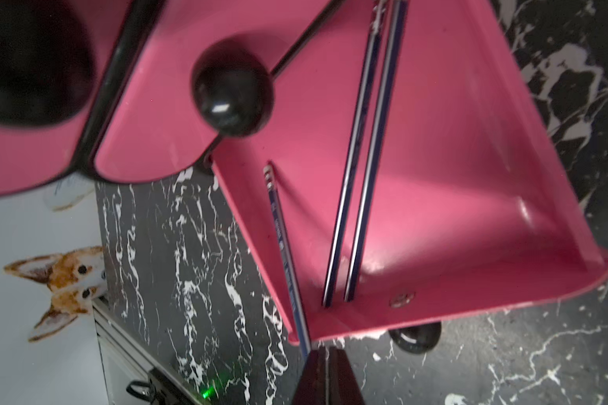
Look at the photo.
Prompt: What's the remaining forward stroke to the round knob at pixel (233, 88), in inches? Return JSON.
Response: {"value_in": 1.4}

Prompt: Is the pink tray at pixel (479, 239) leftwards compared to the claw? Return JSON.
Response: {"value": false}

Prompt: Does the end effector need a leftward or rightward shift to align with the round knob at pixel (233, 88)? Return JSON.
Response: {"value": "left"}

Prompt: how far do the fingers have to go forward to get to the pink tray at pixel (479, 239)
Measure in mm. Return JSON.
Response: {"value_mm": 62}

